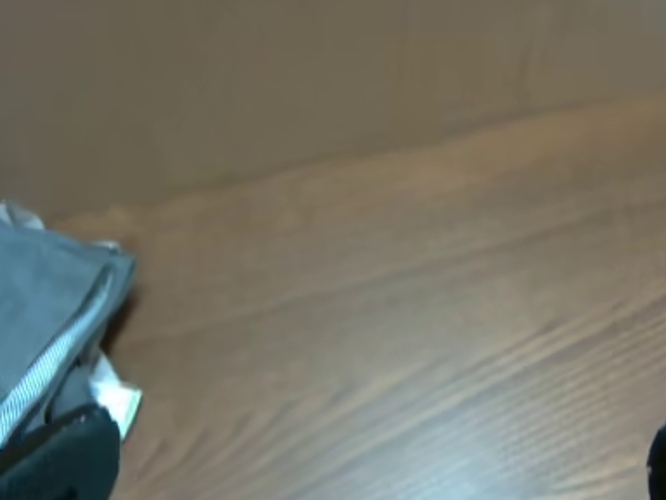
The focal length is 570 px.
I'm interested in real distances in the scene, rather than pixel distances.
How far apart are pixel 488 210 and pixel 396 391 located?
8.43 inches

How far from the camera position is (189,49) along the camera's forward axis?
1.521 feet

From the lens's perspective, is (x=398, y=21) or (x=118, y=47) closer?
(x=118, y=47)

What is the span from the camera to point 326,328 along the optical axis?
484mm

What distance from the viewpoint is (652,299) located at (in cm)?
48.0

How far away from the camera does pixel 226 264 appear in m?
0.53

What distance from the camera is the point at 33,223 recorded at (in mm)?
567

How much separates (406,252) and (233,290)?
0.530 ft

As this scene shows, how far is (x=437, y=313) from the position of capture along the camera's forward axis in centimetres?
48.6

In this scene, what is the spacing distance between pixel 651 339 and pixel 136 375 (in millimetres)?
428

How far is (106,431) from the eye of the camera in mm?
97

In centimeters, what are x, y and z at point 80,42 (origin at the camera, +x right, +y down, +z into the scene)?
(-18.8, -15.6, 43.7)

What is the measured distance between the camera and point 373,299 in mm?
499

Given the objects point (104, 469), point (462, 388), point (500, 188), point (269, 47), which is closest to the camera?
point (104, 469)

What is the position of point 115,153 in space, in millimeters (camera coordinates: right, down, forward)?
(-196, -88, 530)

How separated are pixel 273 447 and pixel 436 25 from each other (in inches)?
15.19

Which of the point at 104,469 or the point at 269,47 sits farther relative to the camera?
the point at 269,47

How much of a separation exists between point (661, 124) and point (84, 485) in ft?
2.30

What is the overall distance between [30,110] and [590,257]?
1.641 feet

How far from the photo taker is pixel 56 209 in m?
0.57

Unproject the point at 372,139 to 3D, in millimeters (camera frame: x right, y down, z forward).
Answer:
(43, -118, 602)

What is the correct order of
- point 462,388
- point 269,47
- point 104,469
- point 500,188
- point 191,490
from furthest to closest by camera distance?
1. point 500,188
2. point 269,47
3. point 462,388
4. point 191,490
5. point 104,469

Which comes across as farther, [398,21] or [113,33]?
[398,21]
